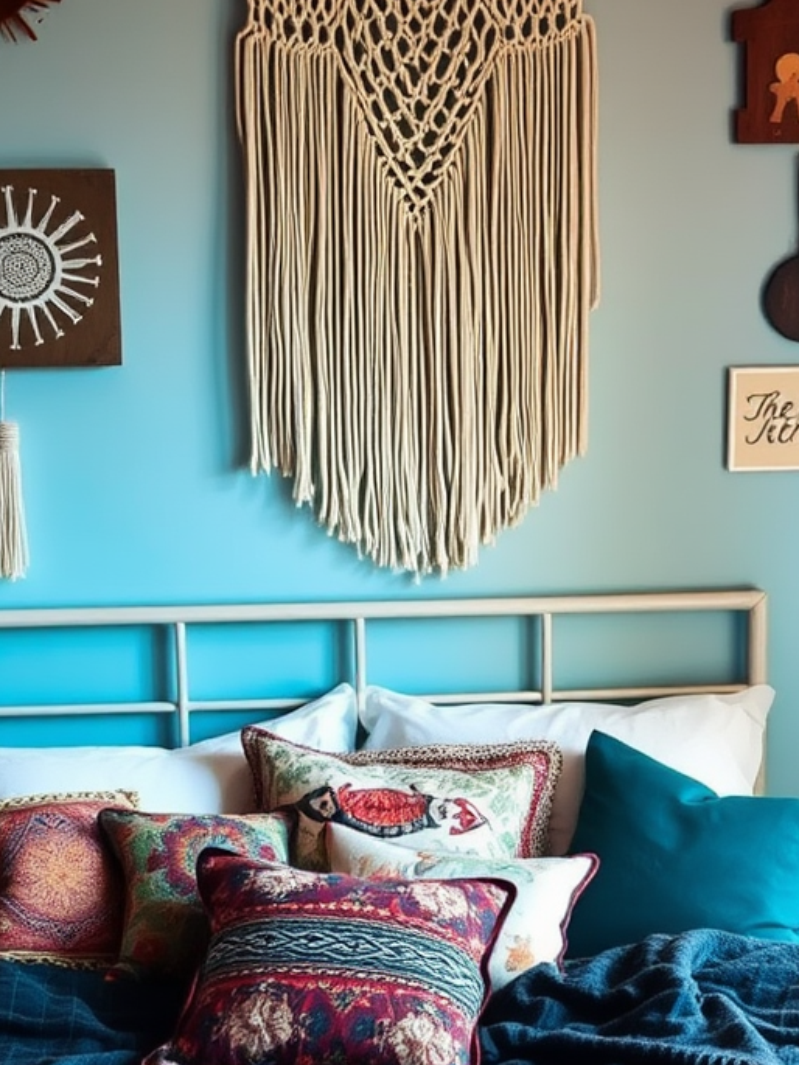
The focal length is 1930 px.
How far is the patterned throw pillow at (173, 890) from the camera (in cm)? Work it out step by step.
Opposite edges: (98, 823), (290, 823)
True size ≈ 28.2 cm
Size in pixels = 290 − 98 = 192 px
Depth = focal length × true size ÷ size in pixels = 1930 × 28.2 ÷ 192 = 283.5 cm
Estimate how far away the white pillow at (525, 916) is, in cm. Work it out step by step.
Opposite edges: (324, 831), (598, 867)
True size ≈ 39.8 cm
Size in pixels = √((598 − 324)² + (867 − 831)²) = 276 px
Depth = focal length × true size ÷ size in pixels = 1930 × 39.8 ÷ 276 = 278.3 cm
